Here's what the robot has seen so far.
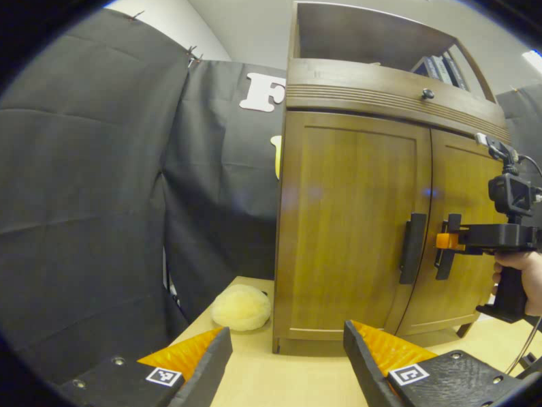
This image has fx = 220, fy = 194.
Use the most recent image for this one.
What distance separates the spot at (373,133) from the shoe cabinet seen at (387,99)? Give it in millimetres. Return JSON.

{"estimate_mm": 92}

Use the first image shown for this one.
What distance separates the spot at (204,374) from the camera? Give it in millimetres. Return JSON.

{"estimate_mm": 78}

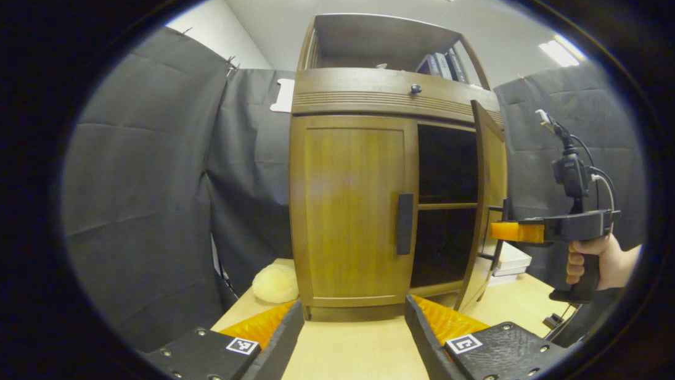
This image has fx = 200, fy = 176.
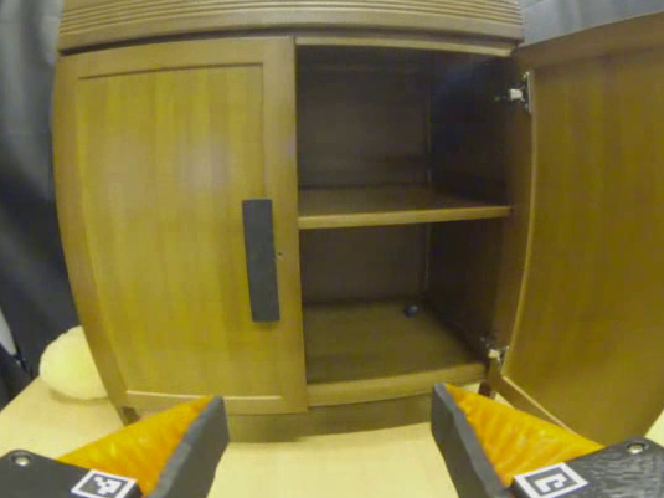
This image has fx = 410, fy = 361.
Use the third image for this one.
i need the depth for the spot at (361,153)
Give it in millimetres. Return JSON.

{"estimate_mm": 791}

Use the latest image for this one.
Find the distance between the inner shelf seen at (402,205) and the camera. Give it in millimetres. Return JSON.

{"estimate_mm": 530}

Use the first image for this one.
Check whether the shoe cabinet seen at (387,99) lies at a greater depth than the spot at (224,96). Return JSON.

{"estimate": false}

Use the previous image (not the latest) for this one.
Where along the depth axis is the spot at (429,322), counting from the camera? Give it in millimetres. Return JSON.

{"estimate_mm": 90}

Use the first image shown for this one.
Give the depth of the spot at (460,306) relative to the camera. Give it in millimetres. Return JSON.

{"estimate_mm": 324}

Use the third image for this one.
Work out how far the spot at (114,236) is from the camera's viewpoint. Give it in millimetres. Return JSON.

{"estimate_mm": 424}

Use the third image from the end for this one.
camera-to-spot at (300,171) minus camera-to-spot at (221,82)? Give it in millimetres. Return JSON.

{"estimate_mm": -772}

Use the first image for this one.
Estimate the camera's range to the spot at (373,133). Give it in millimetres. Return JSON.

{"estimate_mm": 333}

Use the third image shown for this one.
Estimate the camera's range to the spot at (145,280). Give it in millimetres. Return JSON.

{"estimate_mm": 448}

